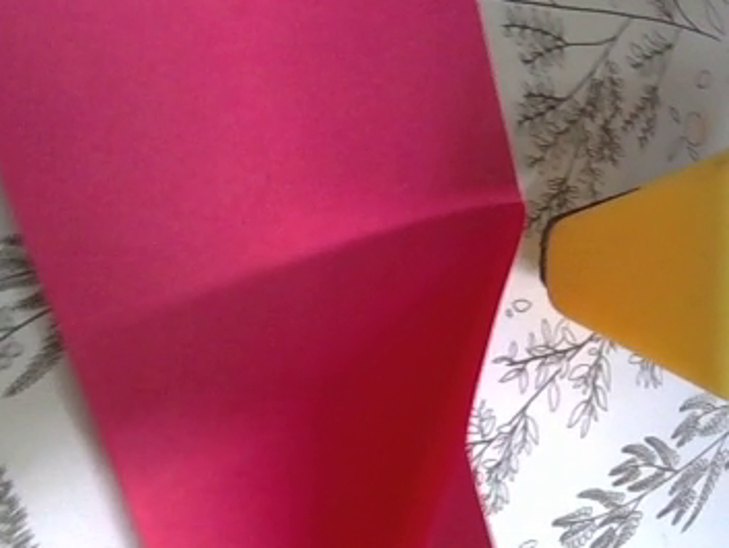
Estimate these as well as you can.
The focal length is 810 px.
If I'm looking through this camera, how far away is the paper seen at x=246, y=230? Reply in plain English.
The distance from the camera to the paper seen at x=246, y=230 comes out to 13.7 cm.
How far are the point at x=182, y=151 and the paper seen at x=246, y=230 from each other? Reply in plain English.
The segment joining the point at x=182, y=151 and the paper seen at x=246, y=230 has a length of 1.6 cm.
Pick the nearer of the point at x=182, y=151 and the point at x=643, y=110. Reply in plain English.
Between the point at x=182, y=151 and the point at x=643, y=110, the one more in the foreground is the point at x=182, y=151.
I wonder if the point at x=376, y=307 is further away from the camera than the point at x=91, y=224. Write 1 for yes and 0 for no.
1
